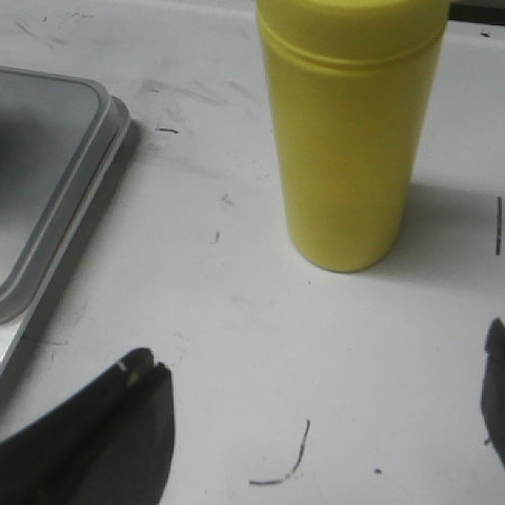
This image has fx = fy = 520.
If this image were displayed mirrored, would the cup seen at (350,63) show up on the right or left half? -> left
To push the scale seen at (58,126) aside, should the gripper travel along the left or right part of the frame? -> left
